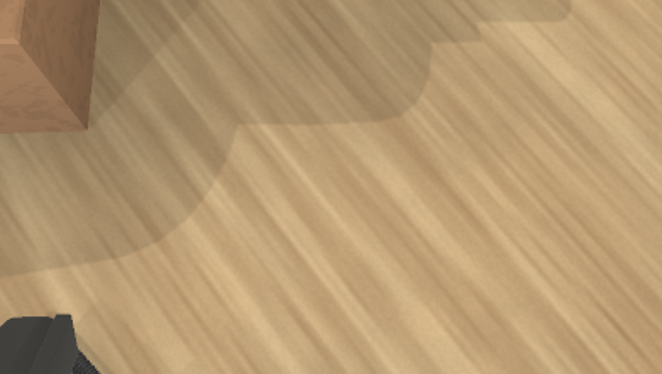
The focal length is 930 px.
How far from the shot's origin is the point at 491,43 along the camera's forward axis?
229 millimetres

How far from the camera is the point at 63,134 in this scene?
0.748ft

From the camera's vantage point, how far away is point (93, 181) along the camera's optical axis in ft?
0.73

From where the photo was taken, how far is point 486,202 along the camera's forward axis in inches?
8.50

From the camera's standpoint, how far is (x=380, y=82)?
228mm

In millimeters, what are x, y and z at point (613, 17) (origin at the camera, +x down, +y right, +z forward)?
(-43, 71, 230)

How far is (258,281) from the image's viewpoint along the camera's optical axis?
213 millimetres

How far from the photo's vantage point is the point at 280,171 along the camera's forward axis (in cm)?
22.1

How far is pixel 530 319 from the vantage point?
20.7 centimetres

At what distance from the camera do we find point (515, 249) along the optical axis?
0.695ft

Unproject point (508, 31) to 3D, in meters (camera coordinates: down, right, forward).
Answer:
(-0.039, 0.045, 0.230)
